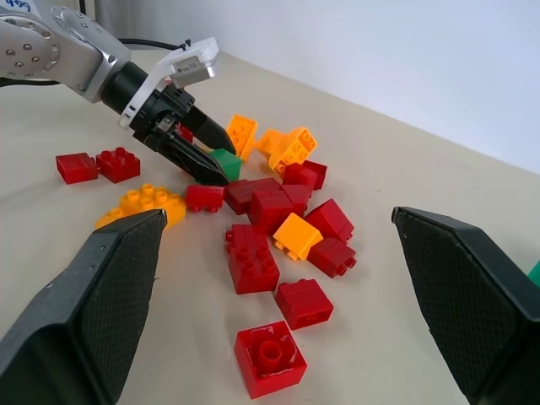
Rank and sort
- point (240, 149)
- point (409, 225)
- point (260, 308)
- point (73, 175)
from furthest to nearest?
point (240, 149) > point (73, 175) > point (260, 308) > point (409, 225)

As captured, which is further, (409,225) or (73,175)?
(73,175)

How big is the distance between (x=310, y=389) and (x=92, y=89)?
29.1 centimetres

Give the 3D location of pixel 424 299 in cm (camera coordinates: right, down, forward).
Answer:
(4.1, 2.6, 8.5)

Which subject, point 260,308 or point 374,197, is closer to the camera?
point 260,308

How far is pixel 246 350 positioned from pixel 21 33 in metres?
0.26

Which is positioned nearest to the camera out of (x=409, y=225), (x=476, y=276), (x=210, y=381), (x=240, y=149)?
(x=476, y=276)

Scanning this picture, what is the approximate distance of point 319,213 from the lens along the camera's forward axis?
30.4cm

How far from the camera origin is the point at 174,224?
29.2cm

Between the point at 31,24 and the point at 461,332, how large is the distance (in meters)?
0.31

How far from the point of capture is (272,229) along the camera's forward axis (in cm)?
29.9

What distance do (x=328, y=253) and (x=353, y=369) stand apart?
0.09m

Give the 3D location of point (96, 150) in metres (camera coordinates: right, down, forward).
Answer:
(-0.192, -0.056, 0.372)

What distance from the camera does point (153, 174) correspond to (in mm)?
352

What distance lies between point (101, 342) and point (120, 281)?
0.01 meters

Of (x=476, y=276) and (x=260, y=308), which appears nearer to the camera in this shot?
(x=476, y=276)

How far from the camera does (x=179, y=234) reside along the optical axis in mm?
284

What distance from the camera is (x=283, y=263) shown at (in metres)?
0.28

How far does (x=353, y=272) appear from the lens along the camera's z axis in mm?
286

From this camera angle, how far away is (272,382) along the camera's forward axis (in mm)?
178

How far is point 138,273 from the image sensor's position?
8.0 cm

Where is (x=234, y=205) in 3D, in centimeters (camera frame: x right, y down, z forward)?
(-3.1, 0.5, 31.9)

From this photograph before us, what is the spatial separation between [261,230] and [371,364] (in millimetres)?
130
